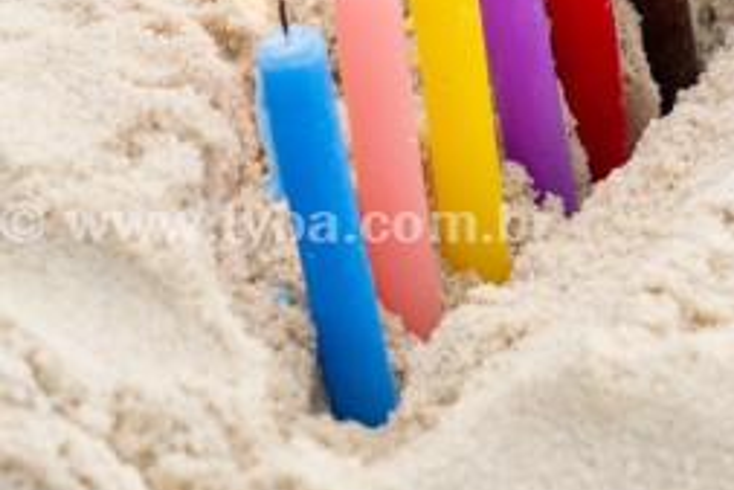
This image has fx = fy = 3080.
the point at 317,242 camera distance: 82cm
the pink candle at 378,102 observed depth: 83cm
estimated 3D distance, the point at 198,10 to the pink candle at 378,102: 10cm
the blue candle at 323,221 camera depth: 82cm
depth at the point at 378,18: 82cm
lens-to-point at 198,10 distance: 91cm
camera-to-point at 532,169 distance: 92cm
